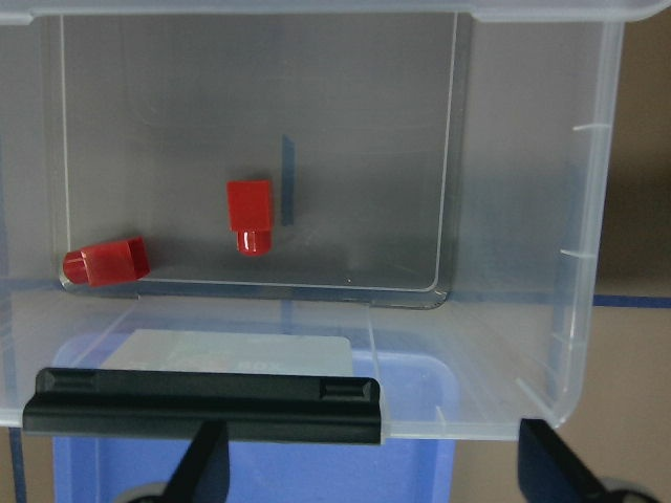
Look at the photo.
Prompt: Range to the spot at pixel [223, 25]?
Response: Around 0.377 m

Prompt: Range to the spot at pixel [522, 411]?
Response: Around 0.257 m

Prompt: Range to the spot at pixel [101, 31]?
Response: Around 0.375 m

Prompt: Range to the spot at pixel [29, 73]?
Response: Around 0.379 m

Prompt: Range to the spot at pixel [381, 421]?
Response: Around 0.245 m

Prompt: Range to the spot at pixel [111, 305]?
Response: Around 0.404 m

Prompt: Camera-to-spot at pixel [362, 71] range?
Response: Around 0.385 m

